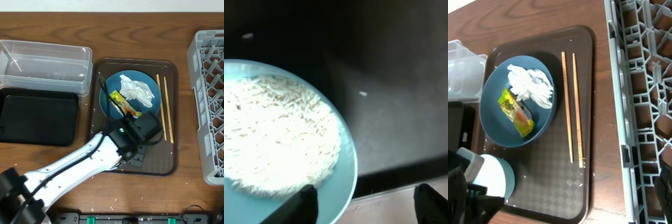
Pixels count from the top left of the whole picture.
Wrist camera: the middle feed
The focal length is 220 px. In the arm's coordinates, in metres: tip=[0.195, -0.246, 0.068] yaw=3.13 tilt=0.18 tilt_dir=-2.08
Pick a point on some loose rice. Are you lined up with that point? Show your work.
Loose rice: pixel (270, 135)
Going straight down, the gripper lands at: (357, 158)
Offset right in the picture: about -0.061 m
Offset up in the picture: about 0.002 m
Picture right, in the arm's axes = (cos(yaw), sin(yaw)) = (cos(3.13), sin(3.13)) = (-1.000, 0.012)
Picture up, in the arm's axes = (-sin(yaw), cos(yaw)) = (-0.012, -1.000)
Move = offset right * picture right + offset up * picture up = -0.061 * (-1.000, 0.012) + 0.002 * (-0.012, -1.000) = (0.061, -0.003) m
New position = tip + move = (0.195, -0.246) + (0.061, -0.003) = (0.256, -0.249) m
Distance to move = sqrt(0.061^2 + (-0.003)^2) = 0.061 m
Lined up (within 0.02 m)? 0.061 >= 0.02, so no
